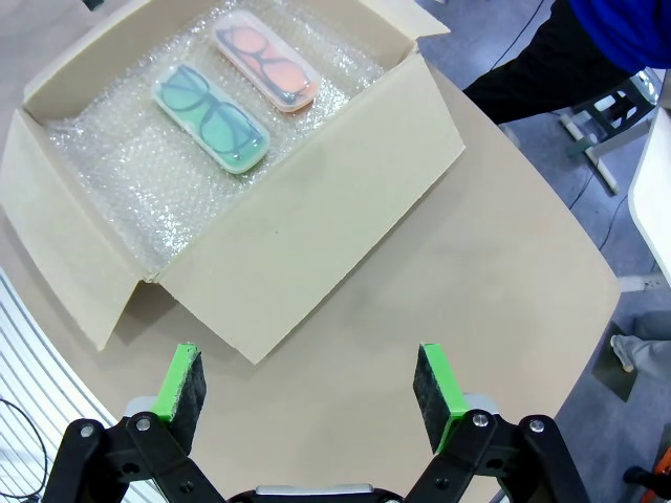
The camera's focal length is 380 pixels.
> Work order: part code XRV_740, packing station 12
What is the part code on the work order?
XRV_740
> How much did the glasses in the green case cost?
I can't tell that from the image.
> Distance of the bubble wrap located at <137, 178> from the lens in centimeters? Digits only.
37.4
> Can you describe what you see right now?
An open cardboard box lined with bubble wrap sits on a beige table, holding a green and a pink case with glasses inside, while my open gripper with green-edged fingers is at the bottom of the view.
> Tell me the distance between point <315, 73> and point <132, 450>. In centimeters, please. Digits only.
42.5
> What's the distance from my viewpoint to point <494, 471> in centimeters? Digits only.
9.3
